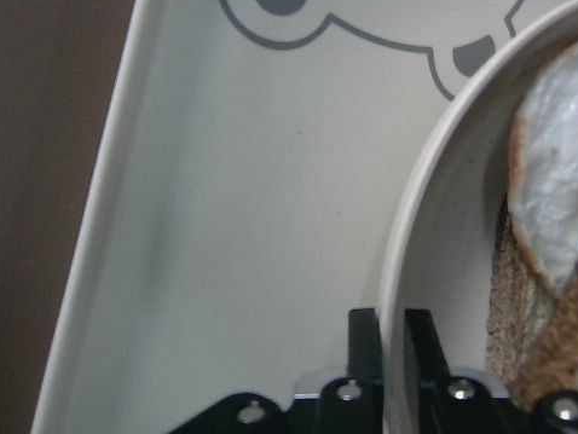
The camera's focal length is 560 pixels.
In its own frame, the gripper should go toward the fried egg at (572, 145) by 0.049 metres right and 0.058 metres up.
